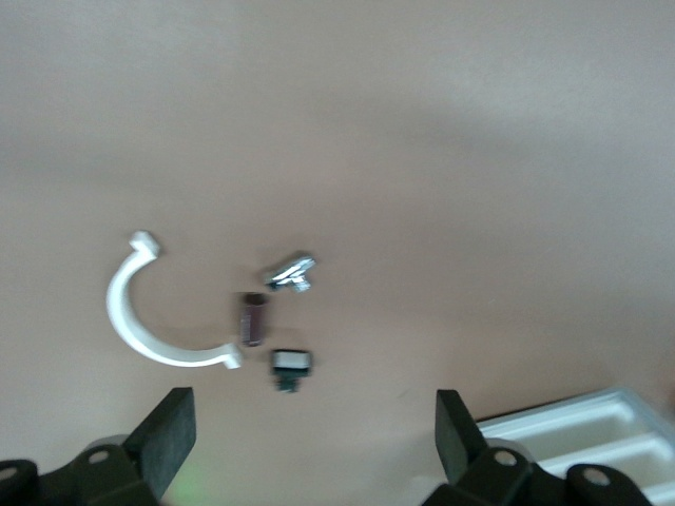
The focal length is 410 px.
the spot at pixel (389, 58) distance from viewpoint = 39.9 cm.
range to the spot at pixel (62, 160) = 40.5 cm.
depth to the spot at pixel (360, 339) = 54.2 cm.
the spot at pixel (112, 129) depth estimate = 39.8 cm.
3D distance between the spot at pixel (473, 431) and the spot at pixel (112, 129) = 42.2 cm.
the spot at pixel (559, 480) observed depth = 10.5 cm.
